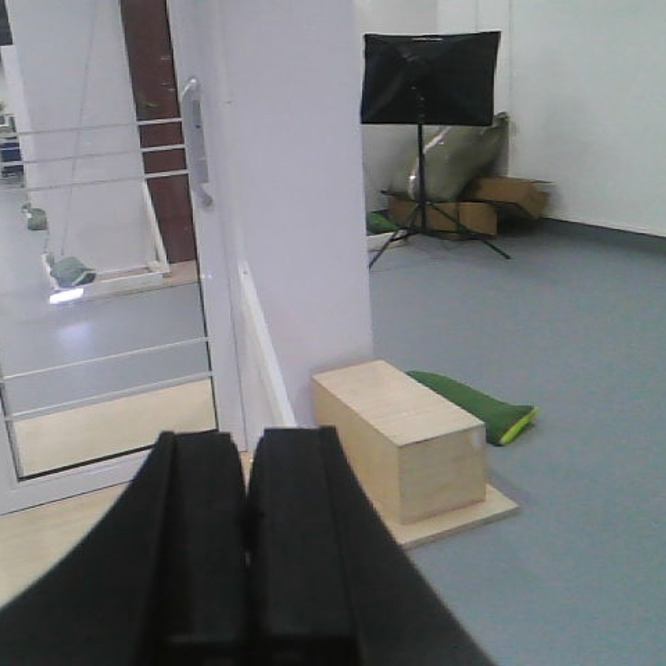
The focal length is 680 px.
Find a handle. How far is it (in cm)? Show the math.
Location: (192, 107)
Edges: (188, 80), (202, 205)
Apparent size = √((202 - 188)² + (205 - 80)²) = 126 px
Actual size ≈ 31.2 cm
Depth = focal length × actual size / apparent size = 680 × 31.2 / 126 = 168.4 cm
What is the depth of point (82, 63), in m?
1.66
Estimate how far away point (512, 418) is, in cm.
202.0
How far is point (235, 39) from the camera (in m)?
1.74
